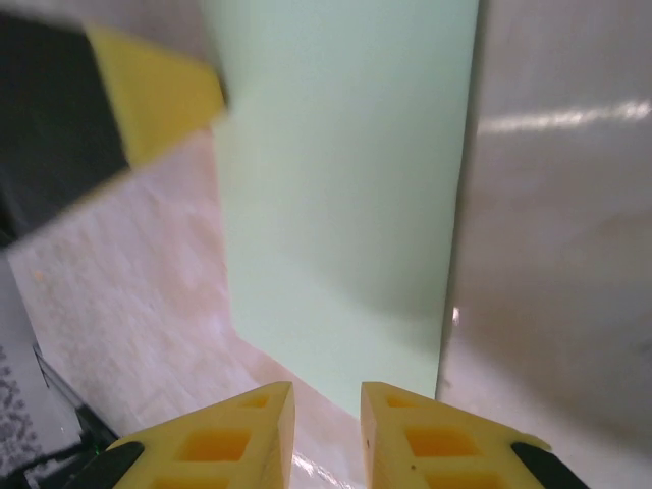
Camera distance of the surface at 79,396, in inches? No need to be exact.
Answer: It's about 18 in away.
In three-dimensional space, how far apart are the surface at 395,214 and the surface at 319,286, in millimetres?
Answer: Approximately 39 mm.
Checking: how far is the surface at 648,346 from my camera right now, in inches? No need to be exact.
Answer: Looks like 3 in.
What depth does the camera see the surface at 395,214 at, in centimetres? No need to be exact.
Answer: Depth: 10 cm.
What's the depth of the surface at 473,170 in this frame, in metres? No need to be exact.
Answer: Estimated at 0.09 m.
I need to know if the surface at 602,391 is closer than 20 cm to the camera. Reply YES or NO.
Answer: YES.
